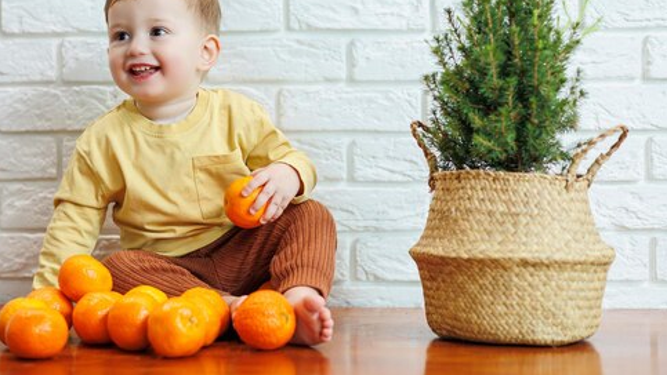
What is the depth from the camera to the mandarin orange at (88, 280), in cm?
148.2
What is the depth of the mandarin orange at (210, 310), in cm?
142.9
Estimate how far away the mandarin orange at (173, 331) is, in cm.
130.0
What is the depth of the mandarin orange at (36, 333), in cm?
129.7
